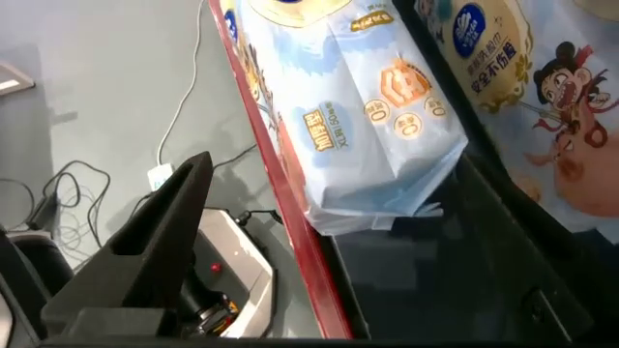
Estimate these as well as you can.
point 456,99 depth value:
23.7 cm
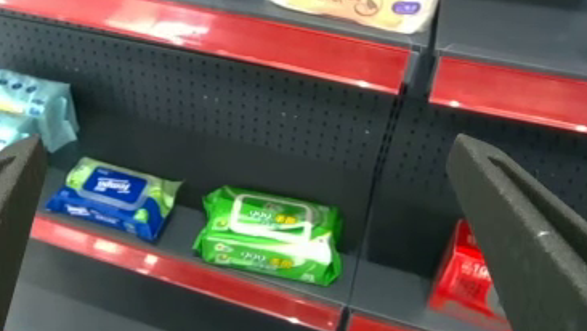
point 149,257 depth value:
71.3 cm
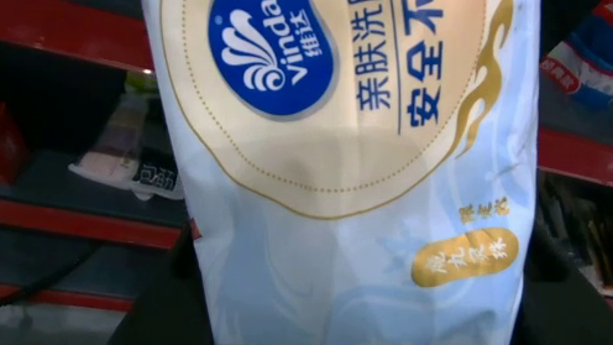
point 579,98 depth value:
39.5 cm
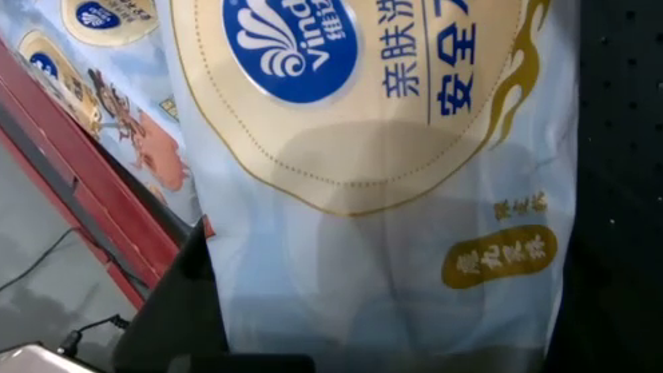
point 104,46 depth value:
24.9 cm
